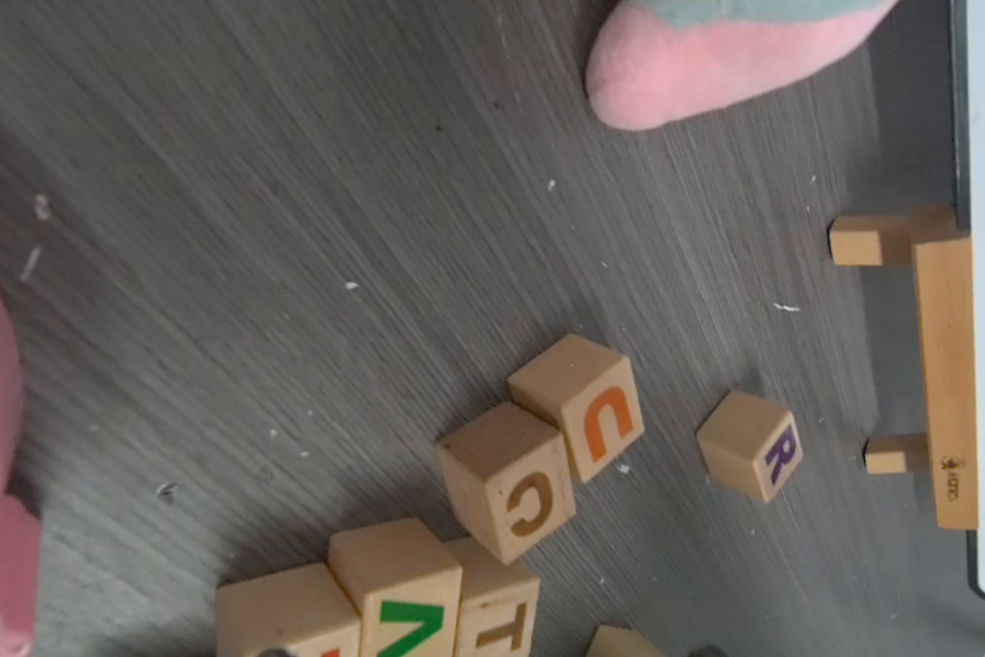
Question: If the wooden easel at (921, 240) were moved slightly rightward in the frame, would it get farther from the block at (576, 385) in the image?
Answer: yes

Question: Were the wooden easel at (921, 240) swapped with the block at (576, 385), would the wooden easel at (921, 240) move toward the left side of the frame?
Answer: yes

